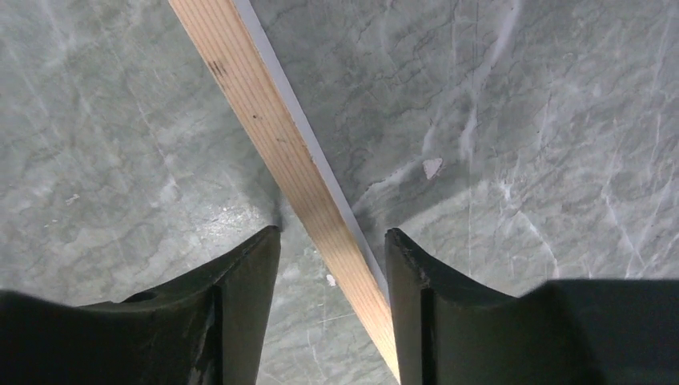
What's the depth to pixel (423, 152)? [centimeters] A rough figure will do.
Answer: 14cm
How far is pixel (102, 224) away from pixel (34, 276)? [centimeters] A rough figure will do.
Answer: 5cm
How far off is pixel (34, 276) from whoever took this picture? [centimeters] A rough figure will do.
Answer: 16cm
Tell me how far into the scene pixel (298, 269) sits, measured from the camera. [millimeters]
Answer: 168mm
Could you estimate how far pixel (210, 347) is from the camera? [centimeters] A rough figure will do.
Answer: 7cm
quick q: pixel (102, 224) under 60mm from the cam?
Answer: nope
